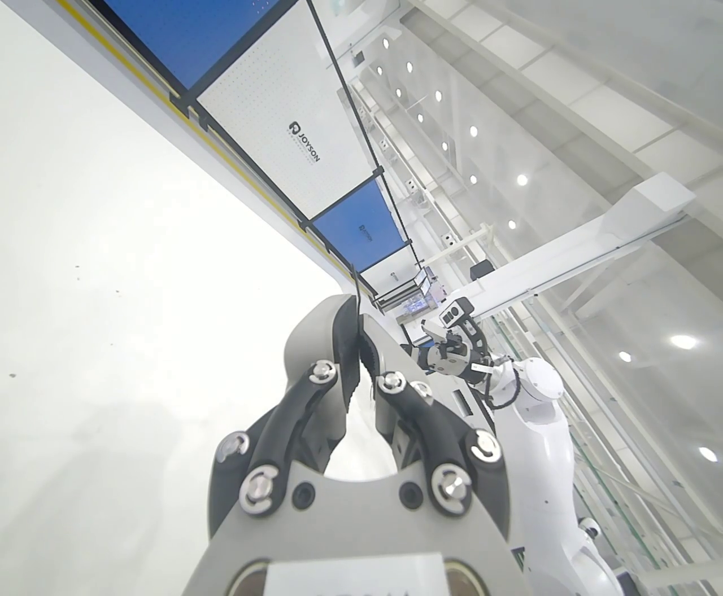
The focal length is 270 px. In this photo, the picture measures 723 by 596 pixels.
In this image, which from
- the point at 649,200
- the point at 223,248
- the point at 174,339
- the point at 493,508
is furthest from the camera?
the point at 649,200

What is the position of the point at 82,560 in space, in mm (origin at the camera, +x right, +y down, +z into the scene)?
(-145, 129, 125)

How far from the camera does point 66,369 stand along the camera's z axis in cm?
16.1

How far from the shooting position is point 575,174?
3.564 m

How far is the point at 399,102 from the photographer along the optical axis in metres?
5.751

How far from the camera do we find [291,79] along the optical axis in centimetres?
172.6

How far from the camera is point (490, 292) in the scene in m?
3.810

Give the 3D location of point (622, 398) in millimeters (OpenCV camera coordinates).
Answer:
(4317, 1359, 4083)

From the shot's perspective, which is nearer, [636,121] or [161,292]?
[161,292]

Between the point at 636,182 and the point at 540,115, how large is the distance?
5.382 feet

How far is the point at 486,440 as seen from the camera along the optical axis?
7.3 cm

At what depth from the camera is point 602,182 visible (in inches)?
131.48

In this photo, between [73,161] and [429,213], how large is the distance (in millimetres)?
5658

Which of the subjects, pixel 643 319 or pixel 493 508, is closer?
pixel 493 508

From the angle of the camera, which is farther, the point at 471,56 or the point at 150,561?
the point at 471,56

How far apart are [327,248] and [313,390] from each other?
3263mm

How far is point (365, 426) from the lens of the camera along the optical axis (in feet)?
1.690

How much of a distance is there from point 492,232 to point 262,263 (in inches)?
204.92

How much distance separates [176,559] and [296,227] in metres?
2.815

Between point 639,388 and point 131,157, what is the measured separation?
19.398ft

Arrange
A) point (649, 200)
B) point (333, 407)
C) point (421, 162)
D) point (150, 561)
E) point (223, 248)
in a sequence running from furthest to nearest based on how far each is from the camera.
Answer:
point (421, 162)
point (649, 200)
point (223, 248)
point (150, 561)
point (333, 407)

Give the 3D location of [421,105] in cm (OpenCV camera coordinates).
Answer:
(132.9, -441.5, 534.1)

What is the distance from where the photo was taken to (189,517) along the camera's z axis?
0.180m
